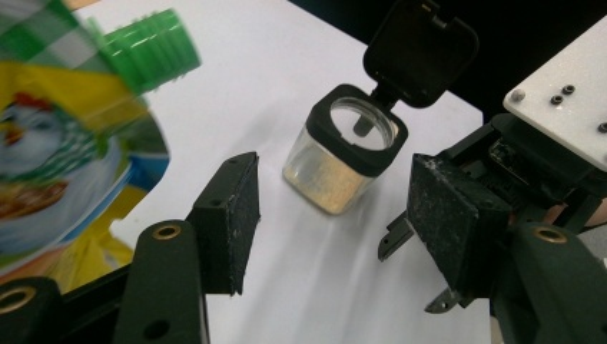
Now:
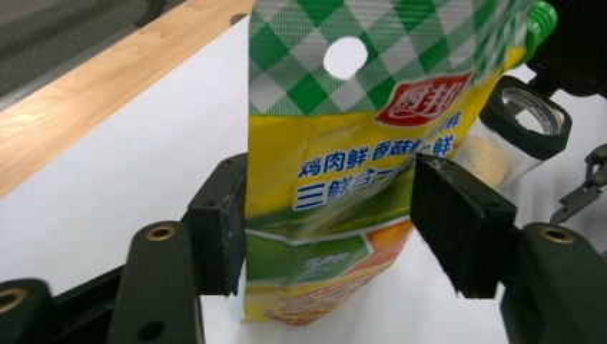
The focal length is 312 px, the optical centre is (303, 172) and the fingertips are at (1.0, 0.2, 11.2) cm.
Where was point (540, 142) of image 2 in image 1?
[361, 158]
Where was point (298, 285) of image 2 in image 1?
out of view
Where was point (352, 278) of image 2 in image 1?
out of view
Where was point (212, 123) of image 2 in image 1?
out of view
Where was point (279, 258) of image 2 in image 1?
out of view
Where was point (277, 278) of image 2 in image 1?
out of view
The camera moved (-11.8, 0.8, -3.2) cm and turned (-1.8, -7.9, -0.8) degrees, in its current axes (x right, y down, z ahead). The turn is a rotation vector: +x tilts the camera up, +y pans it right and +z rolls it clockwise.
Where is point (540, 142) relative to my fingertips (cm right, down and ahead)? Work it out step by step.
Same point in image 1: (361, 158)
Lens distortion: small
Corrected for the turn = (361, 158) rotated by (1.8, 7.9, 0.8) degrees = (407, 149)
Shift in x = 407 - 540 = -133 px
Pixels from centre = 407 - 303 = 104 px
Depth = (focal length * move right - pixels from centre * move ahead) / shift = (312 * (-11.8) - 104 * (-3.2)) / (-133) = (-3681.6 - (-332.8)) / (-133) = -3348.8 / (-133) = 25.2 cm
Right of the camera ~ 19.4 cm
Down from the camera ~ -2.4 cm
From the fingertips = (right, down, depth) - fingertips = (19.4, -2.4, 25.2) - (1.0, 0.2, 11.2) = (18.4, -2.6, 14.0) cm
Between the fingers? no
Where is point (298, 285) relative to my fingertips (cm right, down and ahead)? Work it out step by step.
Same point in image 1: out of view, so can't triangulate
Estimated depth ~ 14.7 cm
Right of the camera = (x - centre x) * depth / focal length = (298 - 303) * 14.7 / 312 = -0.2 cm
Down from the camera = (y - centre y) * depth / focal length = (285 - 172) * 14.7 / 312 = 5.3 cm
From the fingertips = (right, down, depth) - fingertips = (-0.2, 5.3, 14.7) - (1.0, 0.2, 11.2) = (-1.2, 5.1, 3.5) cm
Between the fingers? no
